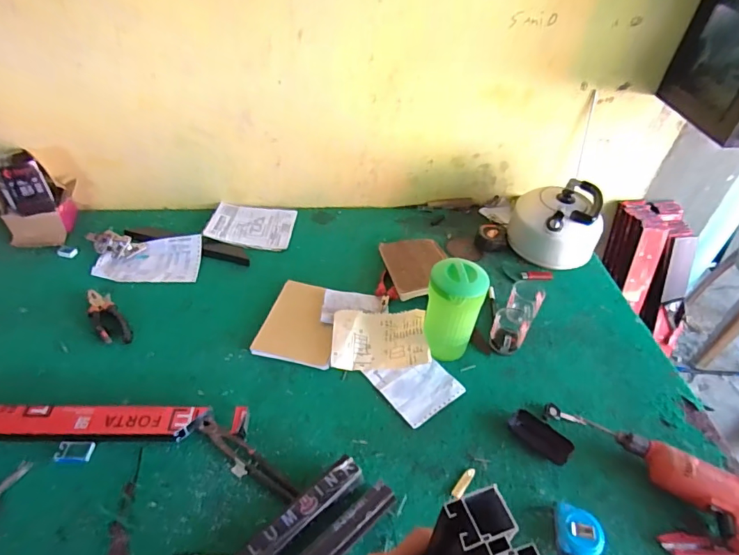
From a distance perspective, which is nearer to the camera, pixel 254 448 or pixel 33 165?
pixel 254 448

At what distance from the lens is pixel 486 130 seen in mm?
1229

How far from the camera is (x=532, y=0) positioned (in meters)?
1.015

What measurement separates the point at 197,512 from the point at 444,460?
411 millimetres

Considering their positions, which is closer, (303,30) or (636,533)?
(636,533)

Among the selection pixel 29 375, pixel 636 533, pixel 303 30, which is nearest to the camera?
pixel 636 533

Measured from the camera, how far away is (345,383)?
2.936 ft

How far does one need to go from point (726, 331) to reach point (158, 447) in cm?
194.1

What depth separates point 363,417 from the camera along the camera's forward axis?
0.848 metres

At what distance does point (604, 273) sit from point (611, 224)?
366 millimetres

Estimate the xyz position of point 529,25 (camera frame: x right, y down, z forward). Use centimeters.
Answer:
(36.9, -58.0, 105.4)

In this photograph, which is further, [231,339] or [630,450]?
[231,339]

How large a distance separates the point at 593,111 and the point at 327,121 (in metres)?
0.701

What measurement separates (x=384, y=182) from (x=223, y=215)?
1.476 feet

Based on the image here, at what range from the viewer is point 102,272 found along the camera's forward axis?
1067mm

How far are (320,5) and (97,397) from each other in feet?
2.977

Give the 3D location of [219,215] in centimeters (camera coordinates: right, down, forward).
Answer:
(-40.3, -16.7, 122.6)

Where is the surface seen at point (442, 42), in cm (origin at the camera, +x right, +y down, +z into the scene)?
(17.0, -54.6, 106.2)

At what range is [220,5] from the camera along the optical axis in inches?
38.60

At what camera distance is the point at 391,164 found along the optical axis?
1249mm

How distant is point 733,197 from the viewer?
4.823 ft

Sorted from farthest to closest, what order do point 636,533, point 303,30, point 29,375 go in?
1. point 303,30
2. point 29,375
3. point 636,533

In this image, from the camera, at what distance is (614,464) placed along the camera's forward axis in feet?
2.665
